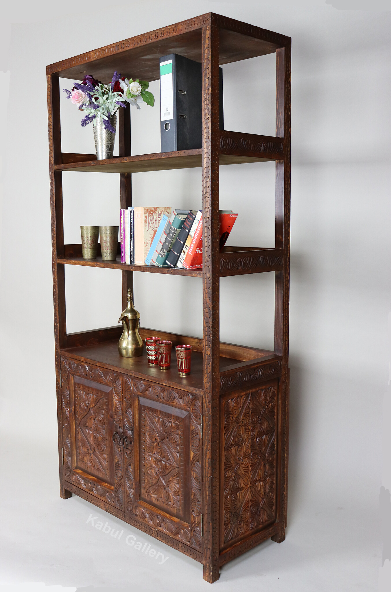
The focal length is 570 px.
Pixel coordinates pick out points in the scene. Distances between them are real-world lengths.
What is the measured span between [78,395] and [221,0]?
7.31 ft

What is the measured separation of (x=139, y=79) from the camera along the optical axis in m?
3.00

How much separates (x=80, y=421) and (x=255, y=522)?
1030 millimetres

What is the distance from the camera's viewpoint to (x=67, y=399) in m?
3.01

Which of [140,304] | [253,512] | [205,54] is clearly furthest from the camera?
[140,304]

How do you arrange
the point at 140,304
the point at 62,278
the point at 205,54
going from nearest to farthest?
the point at 205,54
the point at 62,278
the point at 140,304

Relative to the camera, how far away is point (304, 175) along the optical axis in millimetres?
2900

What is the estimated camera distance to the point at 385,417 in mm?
2791

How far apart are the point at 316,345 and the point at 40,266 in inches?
87.3

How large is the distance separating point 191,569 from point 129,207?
5.35 ft

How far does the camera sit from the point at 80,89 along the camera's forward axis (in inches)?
106

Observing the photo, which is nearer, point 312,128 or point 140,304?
point 312,128

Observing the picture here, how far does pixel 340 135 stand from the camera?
276 centimetres

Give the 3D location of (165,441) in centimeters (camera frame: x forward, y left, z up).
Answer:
(246, 13, -63)

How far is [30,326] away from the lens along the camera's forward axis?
431 cm

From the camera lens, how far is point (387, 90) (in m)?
2.59

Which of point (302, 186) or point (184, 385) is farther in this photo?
point (302, 186)

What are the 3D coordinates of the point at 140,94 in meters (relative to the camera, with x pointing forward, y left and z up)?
(2.65, 0.25, 0.94)

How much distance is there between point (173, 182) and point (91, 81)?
867mm

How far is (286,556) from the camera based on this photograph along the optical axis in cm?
253

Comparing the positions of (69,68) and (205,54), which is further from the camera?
(69,68)

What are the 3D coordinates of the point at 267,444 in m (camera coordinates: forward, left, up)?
(2.53, -0.32, -0.66)

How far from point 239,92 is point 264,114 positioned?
21cm
